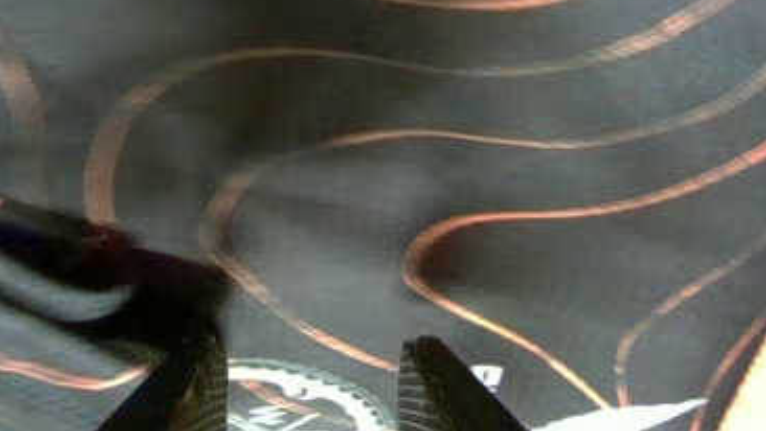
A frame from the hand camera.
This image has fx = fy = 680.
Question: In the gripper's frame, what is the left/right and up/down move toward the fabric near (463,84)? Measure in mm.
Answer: It's 21 millimetres to the right and 37 millimetres up in the gripper's frame.

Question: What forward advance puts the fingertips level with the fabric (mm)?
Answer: 17 millimetres along the approach axis.

